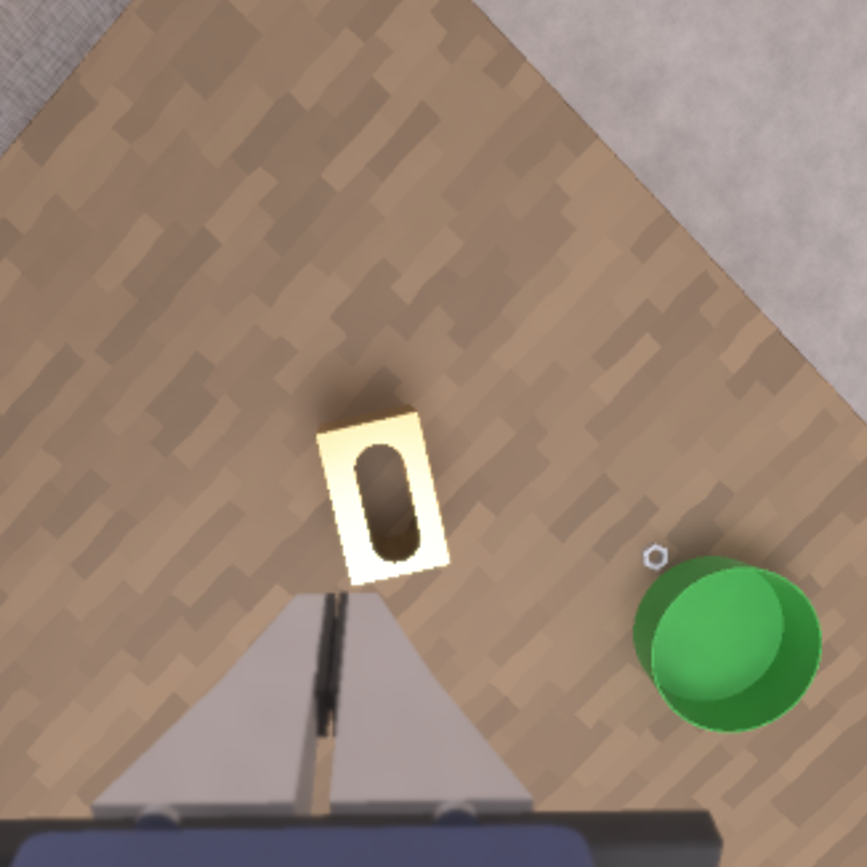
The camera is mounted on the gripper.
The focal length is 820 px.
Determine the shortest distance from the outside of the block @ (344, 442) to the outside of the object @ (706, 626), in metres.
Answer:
About 0.147 m
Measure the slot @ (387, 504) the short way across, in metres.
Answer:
About 0.030 m
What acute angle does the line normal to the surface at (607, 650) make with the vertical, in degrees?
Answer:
About 0 deg
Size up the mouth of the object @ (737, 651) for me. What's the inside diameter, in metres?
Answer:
About 0.111 m
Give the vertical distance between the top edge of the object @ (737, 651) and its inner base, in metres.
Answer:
About 0.040 m
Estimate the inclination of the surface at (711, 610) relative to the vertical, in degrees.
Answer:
About 90 deg
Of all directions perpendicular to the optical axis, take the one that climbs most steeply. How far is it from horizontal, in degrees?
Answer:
About 8 deg
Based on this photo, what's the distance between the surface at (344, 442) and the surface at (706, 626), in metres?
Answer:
About 0.294 m
